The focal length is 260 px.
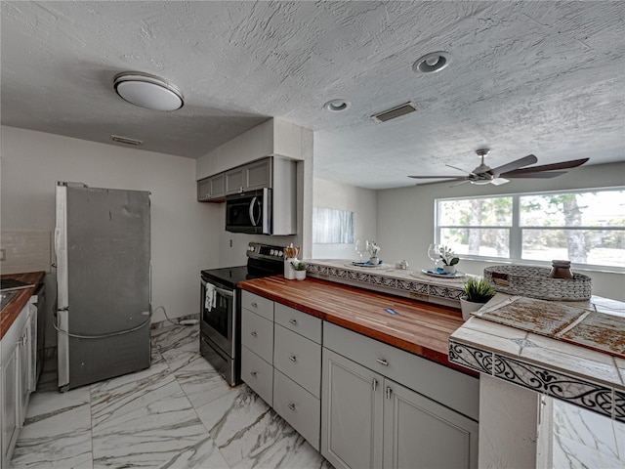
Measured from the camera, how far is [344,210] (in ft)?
19.1

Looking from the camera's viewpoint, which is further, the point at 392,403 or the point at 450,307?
the point at 450,307

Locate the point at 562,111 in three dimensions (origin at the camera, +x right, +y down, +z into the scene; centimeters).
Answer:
(202, -99, 212)

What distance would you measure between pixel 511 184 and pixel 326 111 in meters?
4.13

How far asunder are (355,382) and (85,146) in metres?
3.53

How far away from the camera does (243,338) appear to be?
6.92ft

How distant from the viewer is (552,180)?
420cm

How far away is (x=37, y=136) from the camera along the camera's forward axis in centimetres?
260

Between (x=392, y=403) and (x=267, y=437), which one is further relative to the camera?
(x=267, y=437)

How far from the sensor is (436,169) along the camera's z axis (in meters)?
4.19

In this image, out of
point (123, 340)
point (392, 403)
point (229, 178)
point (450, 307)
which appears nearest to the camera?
point (392, 403)

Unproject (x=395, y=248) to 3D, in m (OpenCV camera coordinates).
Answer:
(1.96, 0.34, 6.22)

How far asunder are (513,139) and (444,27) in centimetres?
215

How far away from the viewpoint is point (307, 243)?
2.60m

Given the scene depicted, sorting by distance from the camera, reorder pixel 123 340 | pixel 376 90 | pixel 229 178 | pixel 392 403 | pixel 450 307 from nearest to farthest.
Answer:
pixel 392 403 → pixel 450 307 → pixel 376 90 → pixel 123 340 → pixel 229 178

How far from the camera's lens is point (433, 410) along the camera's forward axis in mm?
1020

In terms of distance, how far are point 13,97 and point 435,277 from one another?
329 cm

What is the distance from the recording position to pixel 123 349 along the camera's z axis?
7.60 feet

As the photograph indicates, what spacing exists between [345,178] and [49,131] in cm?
410

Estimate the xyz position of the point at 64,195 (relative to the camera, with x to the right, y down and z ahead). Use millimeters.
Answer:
(-1933, -301, 2043)

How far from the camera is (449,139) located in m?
2.82

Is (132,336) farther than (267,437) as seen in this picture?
Yes

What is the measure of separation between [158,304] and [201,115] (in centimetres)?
244
